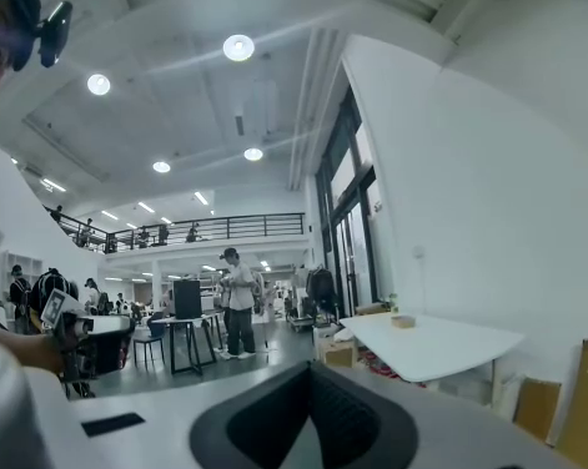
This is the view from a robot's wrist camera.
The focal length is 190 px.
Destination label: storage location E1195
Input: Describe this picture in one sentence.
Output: A wide-angle view shows a bright, high-ceilinged workspace with tables, several people, an upper level behind a railing, and part of a dark gripper at the bottom edge.
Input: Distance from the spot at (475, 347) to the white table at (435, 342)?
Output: About 0.18 meters.
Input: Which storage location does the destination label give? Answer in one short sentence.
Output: The label gives storage location E1195.
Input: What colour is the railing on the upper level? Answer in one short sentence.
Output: The railing is black.
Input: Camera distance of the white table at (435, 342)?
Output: About 0.60 meters.
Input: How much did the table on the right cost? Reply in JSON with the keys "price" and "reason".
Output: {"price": null, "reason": "The photo does not show what the table cost."}
